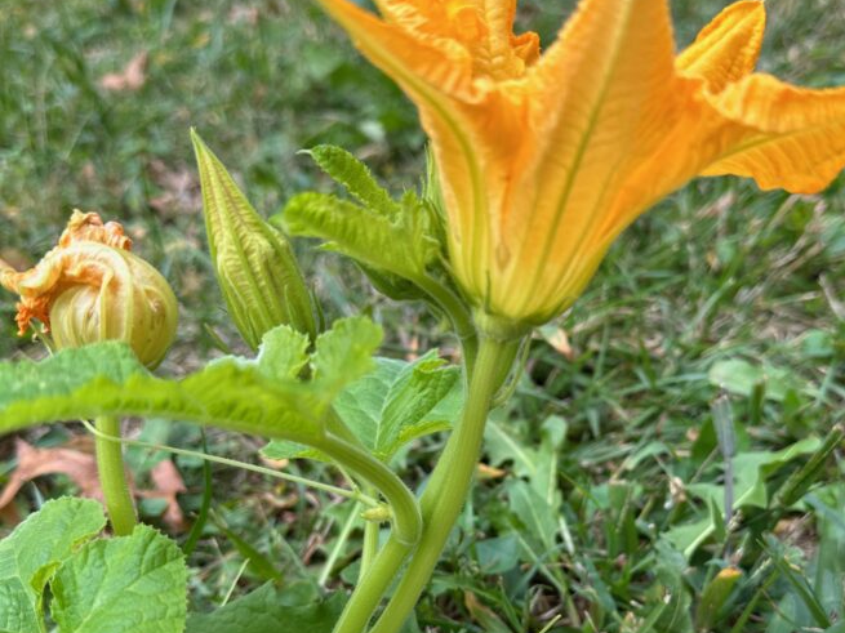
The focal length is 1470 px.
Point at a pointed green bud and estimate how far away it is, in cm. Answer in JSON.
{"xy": [250, 259], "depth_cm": 35.6}
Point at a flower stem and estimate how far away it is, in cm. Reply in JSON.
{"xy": [355, 624], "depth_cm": 36.0}
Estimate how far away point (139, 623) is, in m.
0.327
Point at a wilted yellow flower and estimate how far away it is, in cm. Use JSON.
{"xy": [585, 105], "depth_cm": 29.0}
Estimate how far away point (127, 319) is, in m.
0.359
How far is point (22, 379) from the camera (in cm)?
28.2
